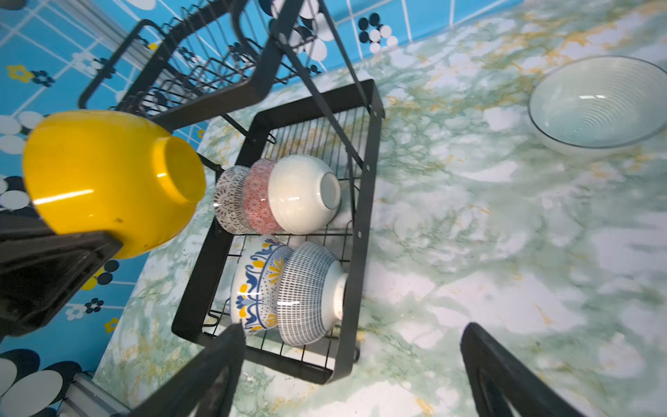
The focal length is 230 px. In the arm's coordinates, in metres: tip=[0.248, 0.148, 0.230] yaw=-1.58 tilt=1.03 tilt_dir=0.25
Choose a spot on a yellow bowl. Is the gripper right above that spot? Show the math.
Yellow bowl: at (114, 177)
Spot straight below the gripper: (423, 342)
Gap right in the image ≈ -0.146 m
Gap up in the image ≈ 0.085 m
Image right, in the arm's axes = (cos(yaw), sin(yaw)) = (cos(-1.58), sin(-1.58)) = (-0.009, -1.000)
Image up, in the arm's axes = (-sin(yaw), cos(yaw)) = (1.000, -0.009)
Move = gap right · image right + gap up · image up = -0.146 · (-0.009, -1.000) + 0.085 · (1.000, -0.009) = (0.086, 0.145) m
Target = tip + move = (0.248, 0.148) + (0.086, 0.145) = (0.334, 0.293) m
Distance to move = √(0.086² + 0.145²) = 0.169 m
Lined up (within 0.02 m)? 0.169 ≥ 0.02, so no
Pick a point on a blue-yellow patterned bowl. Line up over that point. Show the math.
Blue-yellow patterned bowl: at (255, 284)
Spot straight below the gripper: (423, 342)
Gap right in the image ≈ -0.161 m
Gap up in the image ≈ 0.052 m
Image right, in the arm's axes = (cos(yaw), sin(yaw)) = (cos(-1.58), sin(-1.58)) = (-0.009, -1.000)
Image up, in the arm's axes = (-sin(yaw), cos(yaw)) = (1.000, -0.009)
Move = gap right · image right + gap up · image up = -0.161 · (-0.009, -1.000) + 0.052 · (1.000, -0.009) = (0.053, 0.161) m
Target = tip + move = (0.248, 0.148) + (0.053, 0.161) = (0.301, 0.309) m
Distance to move = √(0.053² + 0.161²) = 0.169 m
Lined up already (within 0.02 m)? 0.169 ≥ 0.02, so no
